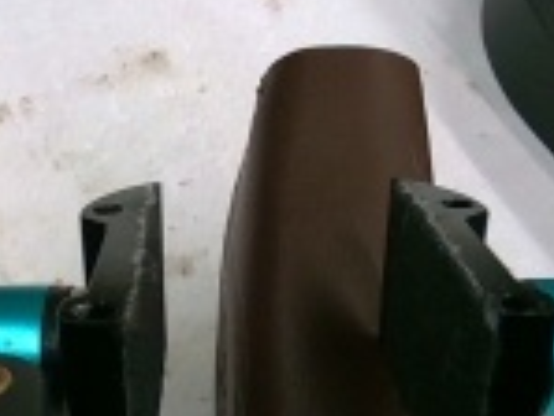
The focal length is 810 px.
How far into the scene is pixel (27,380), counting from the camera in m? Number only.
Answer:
0.073
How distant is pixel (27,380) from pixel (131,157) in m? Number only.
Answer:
0.167
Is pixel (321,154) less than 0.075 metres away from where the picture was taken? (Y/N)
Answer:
N
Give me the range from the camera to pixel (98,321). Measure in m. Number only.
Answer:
0.082
